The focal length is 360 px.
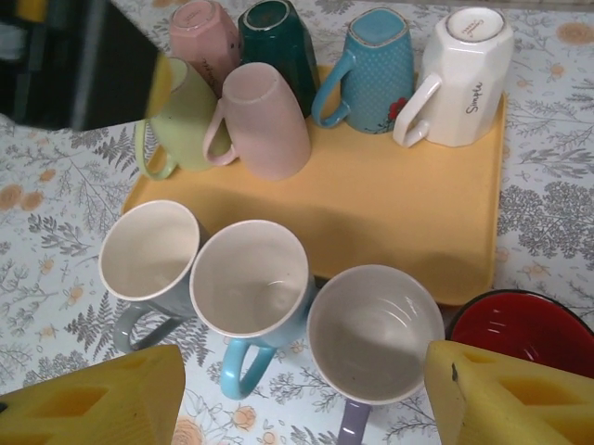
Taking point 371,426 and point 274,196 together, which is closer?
point 371,426

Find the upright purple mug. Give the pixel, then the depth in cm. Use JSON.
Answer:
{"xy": [376, 335], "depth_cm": 30.3}

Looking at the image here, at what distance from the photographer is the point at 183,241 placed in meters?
0.308

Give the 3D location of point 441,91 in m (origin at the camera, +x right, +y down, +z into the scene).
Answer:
(0.128, -0.119, 0.326)

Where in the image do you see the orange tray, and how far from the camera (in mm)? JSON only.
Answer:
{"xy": [399, 198], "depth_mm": 362}

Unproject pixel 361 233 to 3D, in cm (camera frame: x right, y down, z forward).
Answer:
(6.0, 1.1, 35.3)

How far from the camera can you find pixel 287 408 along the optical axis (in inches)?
11.61

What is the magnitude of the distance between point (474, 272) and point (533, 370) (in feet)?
0.870

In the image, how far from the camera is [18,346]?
36.2cm

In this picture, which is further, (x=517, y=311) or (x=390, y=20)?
(x=390, y=20)

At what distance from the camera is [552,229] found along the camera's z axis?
32.5 cm

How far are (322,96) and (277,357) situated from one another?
9.87 inches

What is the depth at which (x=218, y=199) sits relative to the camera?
1.311 ft

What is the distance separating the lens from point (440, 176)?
36.6 cm

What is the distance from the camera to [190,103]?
0.354m

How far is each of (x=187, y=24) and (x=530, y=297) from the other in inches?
15.43

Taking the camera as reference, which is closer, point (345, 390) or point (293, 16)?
point (345, 390)

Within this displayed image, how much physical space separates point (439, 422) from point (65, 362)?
0.378 m

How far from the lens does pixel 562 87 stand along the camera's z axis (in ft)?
1.293
